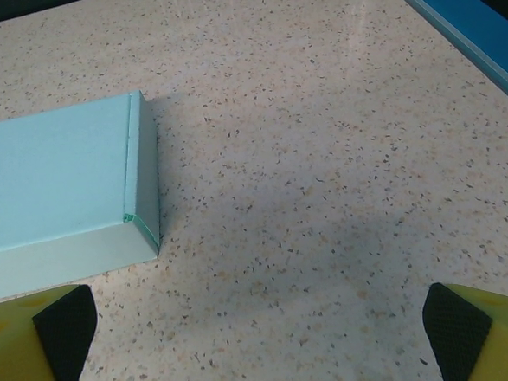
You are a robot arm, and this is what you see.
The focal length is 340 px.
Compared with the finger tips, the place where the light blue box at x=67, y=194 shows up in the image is higher.
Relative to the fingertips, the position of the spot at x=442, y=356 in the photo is lower.
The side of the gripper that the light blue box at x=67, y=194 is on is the left.
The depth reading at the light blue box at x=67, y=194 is 7.3 inches.
